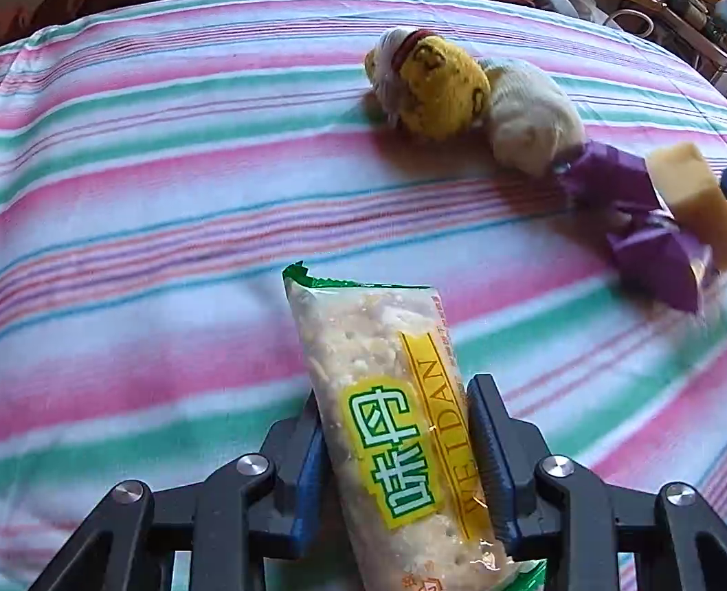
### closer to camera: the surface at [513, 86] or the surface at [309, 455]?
the surface at [309, 455]

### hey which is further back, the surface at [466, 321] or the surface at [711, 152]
the surface at [711, 152]

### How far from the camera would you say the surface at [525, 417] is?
approx. 0.136 meters

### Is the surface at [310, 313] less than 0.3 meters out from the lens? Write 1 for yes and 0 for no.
1

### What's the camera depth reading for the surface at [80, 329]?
approx. 0.124 meters

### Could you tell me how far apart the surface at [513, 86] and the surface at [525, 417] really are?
approx. 0.162 meters

